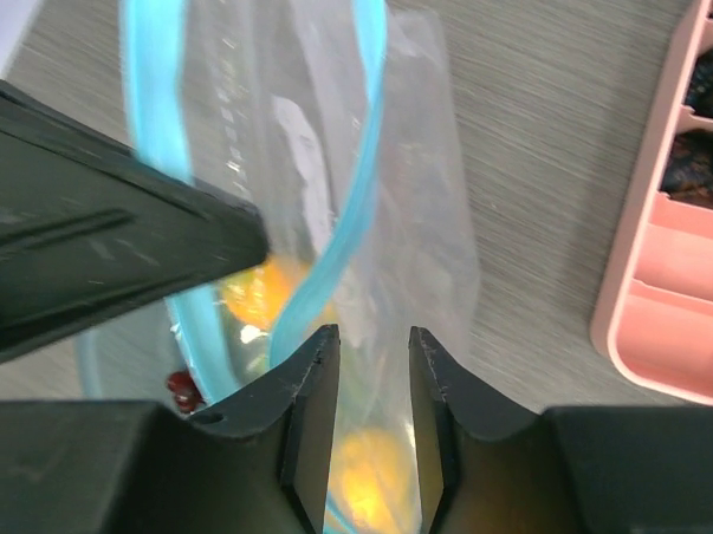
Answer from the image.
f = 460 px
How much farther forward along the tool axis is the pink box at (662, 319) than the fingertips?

13.0 cm

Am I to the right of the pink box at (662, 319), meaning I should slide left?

nope

